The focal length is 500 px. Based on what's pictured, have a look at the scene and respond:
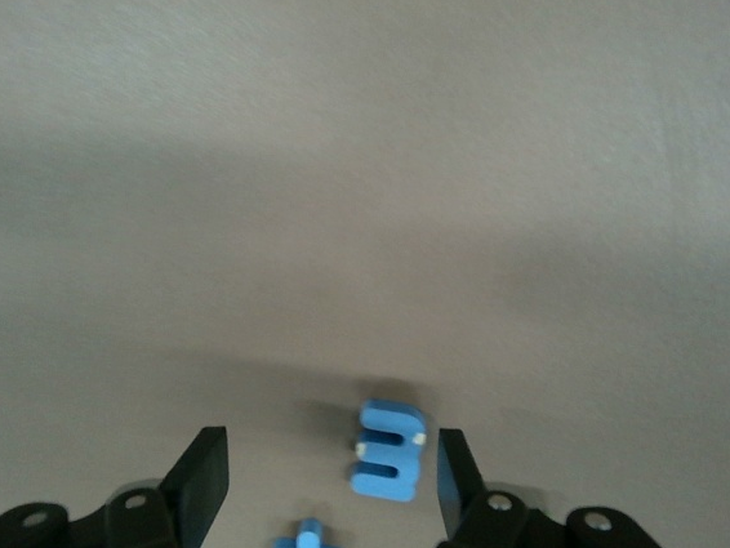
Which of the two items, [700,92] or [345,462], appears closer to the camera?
[700,92]

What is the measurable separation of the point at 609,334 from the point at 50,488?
23.0cm

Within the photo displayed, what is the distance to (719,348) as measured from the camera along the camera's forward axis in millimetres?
171

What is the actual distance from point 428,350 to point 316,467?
0.215ft

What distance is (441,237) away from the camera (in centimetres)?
17.1

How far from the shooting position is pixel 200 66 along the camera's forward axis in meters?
0.17

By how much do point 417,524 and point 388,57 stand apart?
173 millimetres

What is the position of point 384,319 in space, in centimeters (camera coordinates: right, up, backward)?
(0.7, -1.6, -17.9)

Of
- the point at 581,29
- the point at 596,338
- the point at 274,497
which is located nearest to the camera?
the point at 581,29

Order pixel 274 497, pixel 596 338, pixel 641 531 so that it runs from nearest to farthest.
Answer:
pixel 641 531, pixel 596 338, pixel 274 497

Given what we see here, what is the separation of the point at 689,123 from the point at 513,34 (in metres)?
0.06

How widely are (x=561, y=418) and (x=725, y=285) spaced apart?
0.232ft

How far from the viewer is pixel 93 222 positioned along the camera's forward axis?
180mm

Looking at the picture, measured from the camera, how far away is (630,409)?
0.585 ft

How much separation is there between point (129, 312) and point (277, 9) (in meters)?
0.12

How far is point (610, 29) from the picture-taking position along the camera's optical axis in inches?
5.99

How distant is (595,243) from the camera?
0.547ft

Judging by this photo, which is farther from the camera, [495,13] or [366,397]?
[366,397]

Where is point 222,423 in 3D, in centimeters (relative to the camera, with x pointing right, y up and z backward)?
(-5.6, -5.8, -19.3)

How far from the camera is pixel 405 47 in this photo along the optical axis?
0.519 feet

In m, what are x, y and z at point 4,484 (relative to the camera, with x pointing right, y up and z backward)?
(-0.153, -0.089, -0.208)

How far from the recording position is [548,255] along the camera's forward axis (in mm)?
169

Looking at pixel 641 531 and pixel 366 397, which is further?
pixel 366 397
